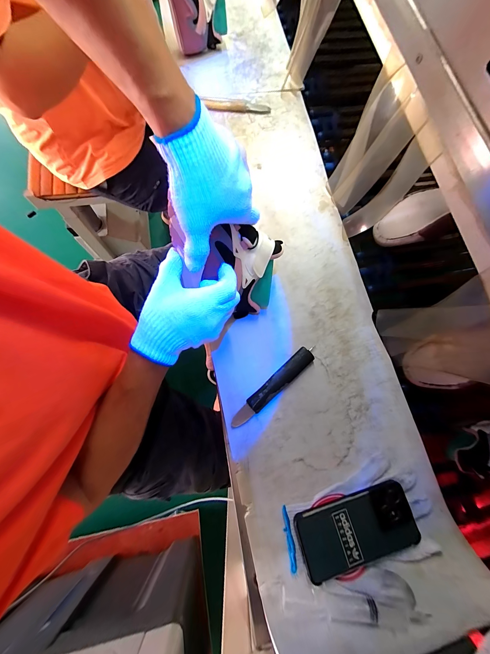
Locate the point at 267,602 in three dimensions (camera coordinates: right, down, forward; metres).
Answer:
(0.029, 0.350, 0.326)

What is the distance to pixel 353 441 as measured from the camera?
1.287 ft

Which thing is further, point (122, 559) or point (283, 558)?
point (122, 559)

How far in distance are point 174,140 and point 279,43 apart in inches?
27.64

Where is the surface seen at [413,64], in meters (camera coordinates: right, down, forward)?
(0.206, -0.321, 0.290)

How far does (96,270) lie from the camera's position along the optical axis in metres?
0.550

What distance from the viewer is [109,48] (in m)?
0.189

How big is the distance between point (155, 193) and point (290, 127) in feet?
1.339

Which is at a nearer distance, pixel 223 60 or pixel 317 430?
pixel 317 430

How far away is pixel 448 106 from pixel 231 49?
0.616 metres

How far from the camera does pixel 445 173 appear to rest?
10.90 inches

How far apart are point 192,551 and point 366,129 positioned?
1124 millimetres

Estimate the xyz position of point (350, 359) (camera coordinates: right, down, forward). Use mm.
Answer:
(181, 54, 423)

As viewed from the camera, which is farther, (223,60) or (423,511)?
(223,60)

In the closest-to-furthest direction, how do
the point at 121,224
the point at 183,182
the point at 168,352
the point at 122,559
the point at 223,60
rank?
the point at 183,182
the point at 168,352
the point at 223,60
the point at 122,559
the point at 121,224

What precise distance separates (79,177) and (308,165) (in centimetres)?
61.6

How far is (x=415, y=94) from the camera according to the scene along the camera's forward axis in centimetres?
29.7

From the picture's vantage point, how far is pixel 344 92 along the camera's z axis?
650 mm

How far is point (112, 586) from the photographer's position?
71.1 cm

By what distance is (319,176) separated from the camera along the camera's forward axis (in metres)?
0.515

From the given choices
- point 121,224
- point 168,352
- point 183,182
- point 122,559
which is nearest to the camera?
point 183,182

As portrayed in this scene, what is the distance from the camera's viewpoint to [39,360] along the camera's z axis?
0.783 ft

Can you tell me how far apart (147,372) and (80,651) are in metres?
0.621
